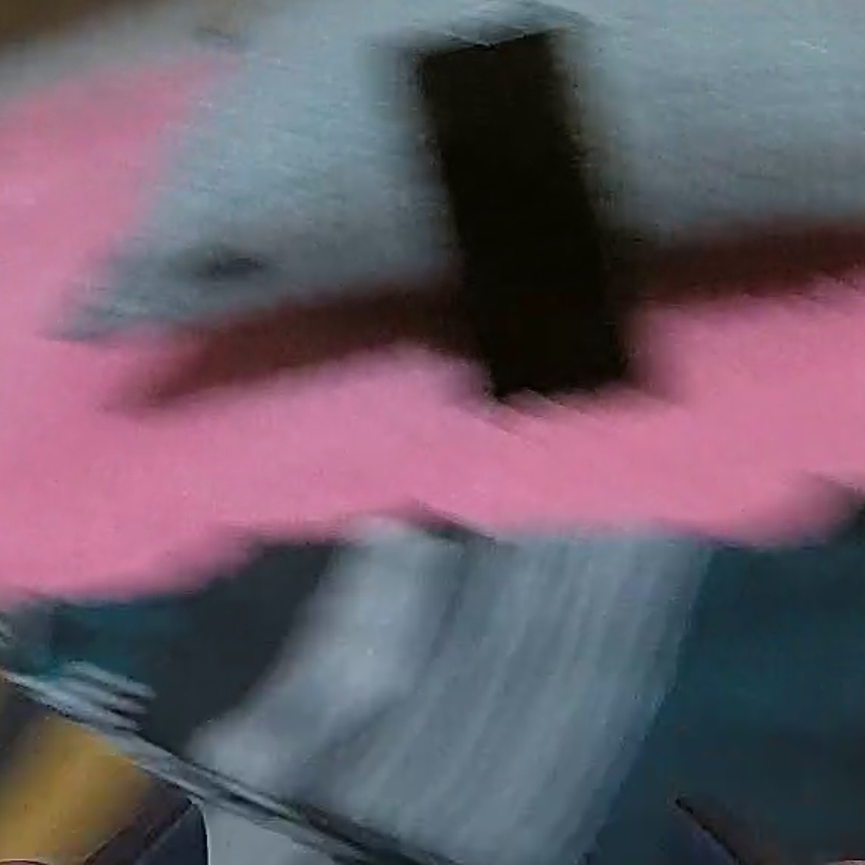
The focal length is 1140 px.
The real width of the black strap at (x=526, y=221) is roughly 6 cm.
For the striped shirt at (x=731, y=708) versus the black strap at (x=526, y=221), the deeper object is the black strap.
